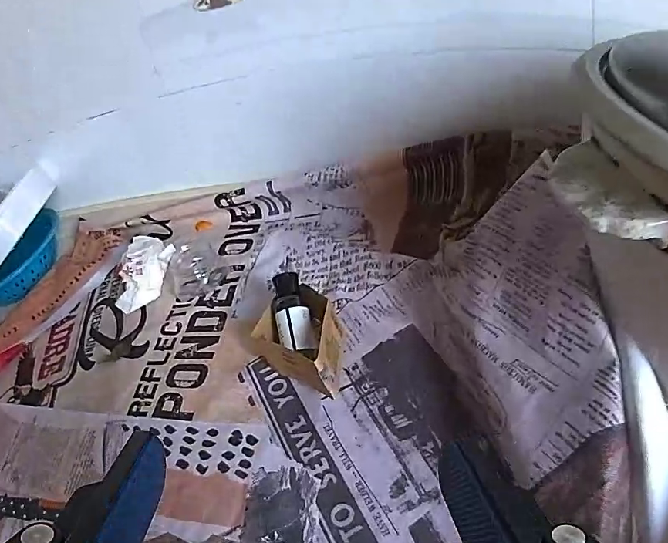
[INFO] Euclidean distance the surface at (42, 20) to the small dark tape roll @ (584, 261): Not visible.
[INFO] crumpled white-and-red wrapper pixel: (146, 271)
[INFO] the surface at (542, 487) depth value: 220 millimeters.
